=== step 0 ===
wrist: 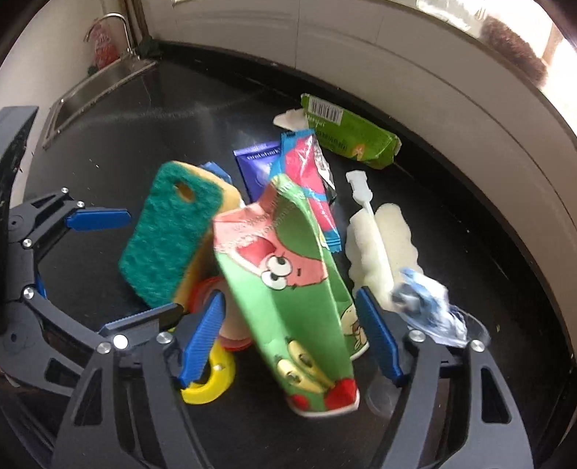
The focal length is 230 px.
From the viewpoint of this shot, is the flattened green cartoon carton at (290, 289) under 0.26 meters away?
Yep.
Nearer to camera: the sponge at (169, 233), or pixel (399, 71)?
The sponge at (169, 233).
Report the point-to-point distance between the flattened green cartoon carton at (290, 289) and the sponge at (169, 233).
0.084 meters.
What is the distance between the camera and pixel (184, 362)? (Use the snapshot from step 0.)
0.063 meters.
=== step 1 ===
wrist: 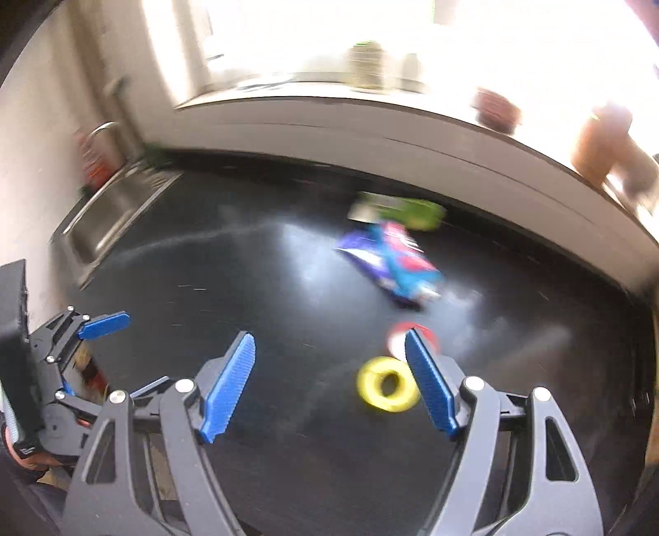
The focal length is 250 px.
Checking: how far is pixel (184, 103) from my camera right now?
0.452 meters.
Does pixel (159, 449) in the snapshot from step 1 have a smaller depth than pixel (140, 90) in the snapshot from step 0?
Yep.
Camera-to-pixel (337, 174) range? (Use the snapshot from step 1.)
0.417 meters.
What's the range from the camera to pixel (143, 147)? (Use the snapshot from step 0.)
0.231 meters.
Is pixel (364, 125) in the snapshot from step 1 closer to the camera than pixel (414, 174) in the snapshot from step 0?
Nope.
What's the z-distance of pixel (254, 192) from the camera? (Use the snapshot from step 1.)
0.458 meters.
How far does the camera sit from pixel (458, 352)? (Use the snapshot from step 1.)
0.265 meters.
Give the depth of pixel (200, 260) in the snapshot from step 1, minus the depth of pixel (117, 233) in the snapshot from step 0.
0.195 meters.
